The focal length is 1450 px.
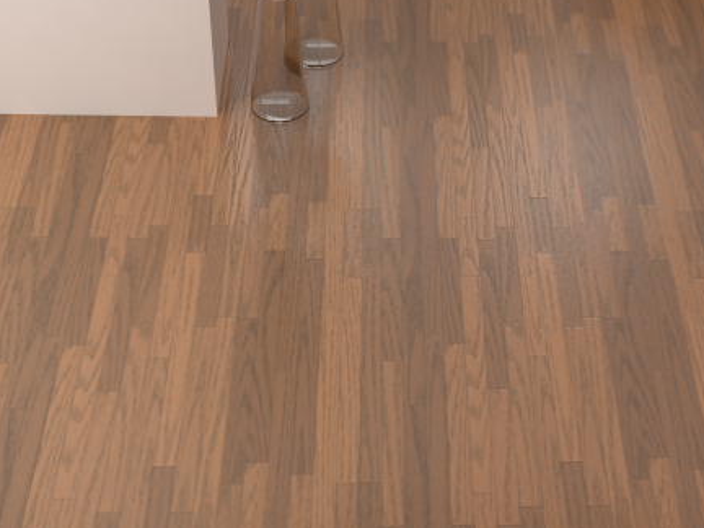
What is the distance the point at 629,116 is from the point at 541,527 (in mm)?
1325

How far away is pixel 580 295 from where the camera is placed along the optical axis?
325cm

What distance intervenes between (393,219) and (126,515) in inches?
38.4

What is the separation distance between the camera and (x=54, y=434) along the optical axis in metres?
2.99

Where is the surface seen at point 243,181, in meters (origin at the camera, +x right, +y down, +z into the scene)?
(-0.26, -0.20, 3.53)

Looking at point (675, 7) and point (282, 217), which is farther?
point (675, 7)

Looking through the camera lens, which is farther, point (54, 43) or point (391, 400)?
point (54, 43)

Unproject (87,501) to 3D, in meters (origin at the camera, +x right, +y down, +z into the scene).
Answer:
(-0.49, 0.44, 2.87)

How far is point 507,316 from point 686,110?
92 cm

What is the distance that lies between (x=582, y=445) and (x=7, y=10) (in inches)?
67.1

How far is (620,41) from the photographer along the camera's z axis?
3.96 meters

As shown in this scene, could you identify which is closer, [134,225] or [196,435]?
[196,435]

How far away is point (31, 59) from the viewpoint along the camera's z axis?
360cm

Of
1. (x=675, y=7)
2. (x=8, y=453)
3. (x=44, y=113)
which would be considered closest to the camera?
(x=8, y=453)

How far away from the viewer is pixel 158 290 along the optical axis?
327cm

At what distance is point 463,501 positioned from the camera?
2.85 meters

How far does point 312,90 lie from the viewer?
380 centimetres

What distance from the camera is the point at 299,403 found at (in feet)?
9.95

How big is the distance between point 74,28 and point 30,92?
0.23 metres

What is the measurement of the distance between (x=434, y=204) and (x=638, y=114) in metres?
0.65

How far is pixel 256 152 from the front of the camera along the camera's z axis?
3613 mm

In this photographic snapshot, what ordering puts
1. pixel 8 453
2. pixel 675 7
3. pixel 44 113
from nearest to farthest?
1. pixel 8 453
2. pixel 44 113
3. pixel 675 7

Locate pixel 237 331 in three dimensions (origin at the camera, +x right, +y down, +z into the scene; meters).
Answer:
(-0.24, 0.14, 3.18)
